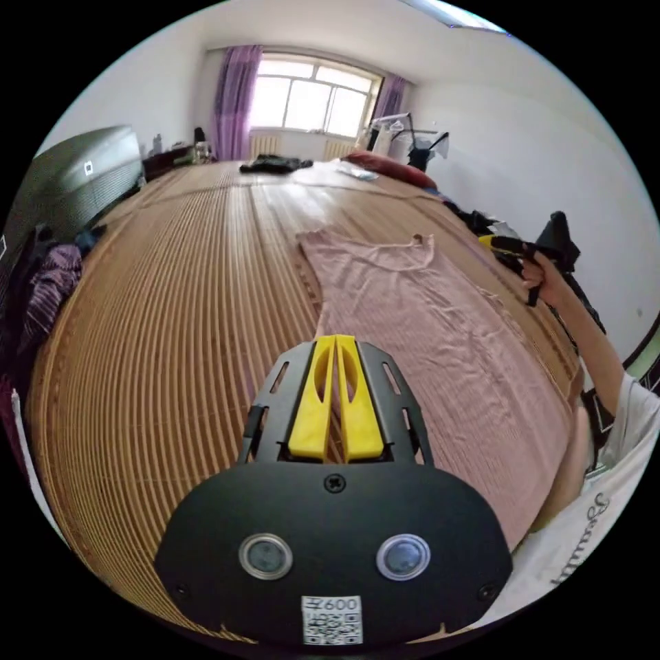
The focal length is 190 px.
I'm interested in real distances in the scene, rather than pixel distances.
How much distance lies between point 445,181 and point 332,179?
3.517m

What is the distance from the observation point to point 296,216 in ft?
1.621

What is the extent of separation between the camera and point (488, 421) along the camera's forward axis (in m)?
0.249

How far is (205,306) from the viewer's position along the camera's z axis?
26.8 centimetres

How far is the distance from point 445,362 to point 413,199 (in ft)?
3.564

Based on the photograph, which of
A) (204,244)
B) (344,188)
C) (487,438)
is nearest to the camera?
(487,438)

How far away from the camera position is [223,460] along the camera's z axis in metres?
0.163

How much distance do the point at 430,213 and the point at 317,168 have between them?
82.9cm

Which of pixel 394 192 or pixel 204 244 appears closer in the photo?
pixel 204 244

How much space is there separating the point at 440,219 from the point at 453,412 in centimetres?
95.7

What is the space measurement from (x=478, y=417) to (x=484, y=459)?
0.071 m

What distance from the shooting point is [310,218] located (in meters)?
0.497

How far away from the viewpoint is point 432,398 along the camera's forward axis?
0.261m

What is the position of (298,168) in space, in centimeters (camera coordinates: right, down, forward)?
(-22.8, -106.2, 93.4)

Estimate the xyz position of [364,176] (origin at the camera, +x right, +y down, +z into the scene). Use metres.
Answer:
(0.194, -1.068, 1.015)

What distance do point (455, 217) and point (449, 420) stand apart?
3.871ft

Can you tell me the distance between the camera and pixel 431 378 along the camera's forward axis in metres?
0.280

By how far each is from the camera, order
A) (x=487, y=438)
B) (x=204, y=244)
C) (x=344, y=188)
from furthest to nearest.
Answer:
(x=344, y=188)
(x=204, y=244)
(x=487, y=438)

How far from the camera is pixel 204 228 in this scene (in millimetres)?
392

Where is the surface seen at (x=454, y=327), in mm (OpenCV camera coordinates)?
(248, -20, 356)

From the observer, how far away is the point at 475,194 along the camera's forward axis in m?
2.275
